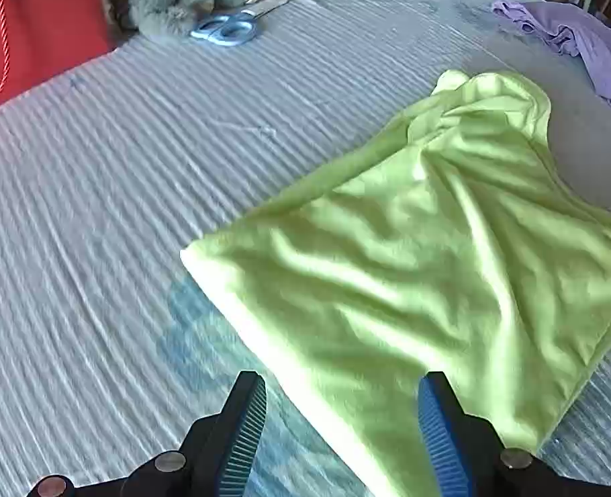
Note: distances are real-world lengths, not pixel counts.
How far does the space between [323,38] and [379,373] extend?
325 millimetres

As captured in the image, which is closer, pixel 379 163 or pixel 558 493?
pixel 558 493

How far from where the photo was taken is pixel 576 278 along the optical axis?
0.693 ft

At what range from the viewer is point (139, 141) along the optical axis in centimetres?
27.7

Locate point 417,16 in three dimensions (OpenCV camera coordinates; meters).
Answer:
(0.127, -0.279, 0.423)

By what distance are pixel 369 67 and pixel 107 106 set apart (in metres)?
0.23

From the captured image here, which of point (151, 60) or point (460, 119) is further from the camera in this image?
point (151, 60)

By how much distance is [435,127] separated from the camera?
0.26 meters

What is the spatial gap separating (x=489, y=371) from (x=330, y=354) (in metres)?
0.08

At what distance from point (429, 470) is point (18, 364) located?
0.22 meters

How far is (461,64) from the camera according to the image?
371 mm

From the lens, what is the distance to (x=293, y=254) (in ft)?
0.68

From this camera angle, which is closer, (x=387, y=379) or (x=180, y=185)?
(x=387, y=379)

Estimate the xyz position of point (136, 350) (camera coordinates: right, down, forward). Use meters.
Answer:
(-0.089, 0.052, 0.199)

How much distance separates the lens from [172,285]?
221 mm

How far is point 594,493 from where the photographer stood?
0.184 ft

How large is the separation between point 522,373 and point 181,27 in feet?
1.28

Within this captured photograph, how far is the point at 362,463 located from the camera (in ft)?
0.53

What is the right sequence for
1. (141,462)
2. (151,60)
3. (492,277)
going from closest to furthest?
(141,462) < (492,277) < (151,60)

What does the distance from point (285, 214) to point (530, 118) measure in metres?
0.19

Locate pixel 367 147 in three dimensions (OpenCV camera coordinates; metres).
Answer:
(0.040, -0.067, 0.265)

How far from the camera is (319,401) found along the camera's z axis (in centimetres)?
17.0

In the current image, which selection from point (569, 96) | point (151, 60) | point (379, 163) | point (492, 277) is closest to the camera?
point (492, 277)
